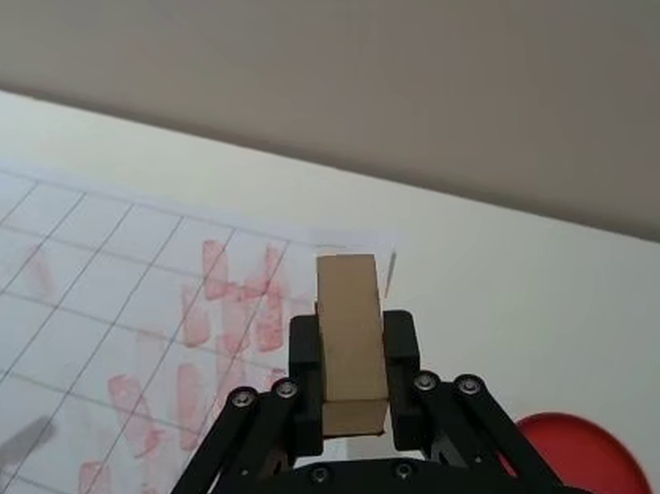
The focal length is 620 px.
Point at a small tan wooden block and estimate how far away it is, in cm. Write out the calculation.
Position in the image: (356, 393)
Edge pixels: (348, 254), (356, 434)
Apparent size = √((356 − 348)² + (434 − 254)²) = 180 px
True size ≈ 4.7 cm
Distance = focal length × true size / apparent size = 620 × 4.7 / 180 = 16.2 cm
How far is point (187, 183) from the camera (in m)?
0.383
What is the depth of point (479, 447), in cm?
12.9
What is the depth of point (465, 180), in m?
0.394
